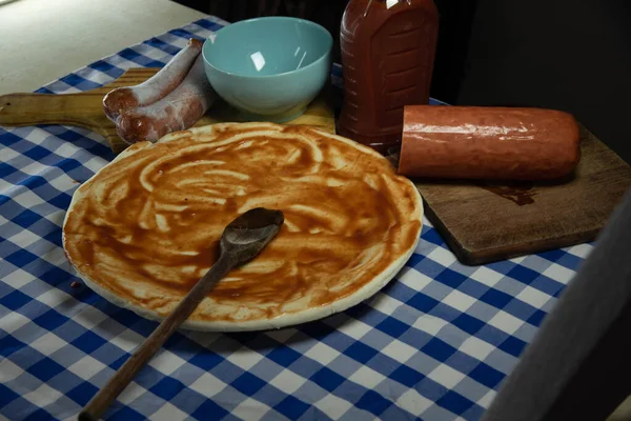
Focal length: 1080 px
**Question:** Before I do anything, I need to know how wide the sausage link at (487, 143) is. Answer in a sentence.
**Answer:** Edge to edge, the sausage link at (487, 143) spans 6.4 centimetres.

**Question:** Before I do anything, I need to know how wide the light blue ceramic bowl at (268, 65) is. Answer in a sentence.
**Answer:** Edge to edge, the light blue ceramic bowl at (268, 65) spans 13.4 centimetres.

**Question:** Work out how long the sausage link at (487, 143) is. Answer in a sentence.
**Answer:** Physically, the sausage link at (487, 143) is about 16.0 centimetres in length.

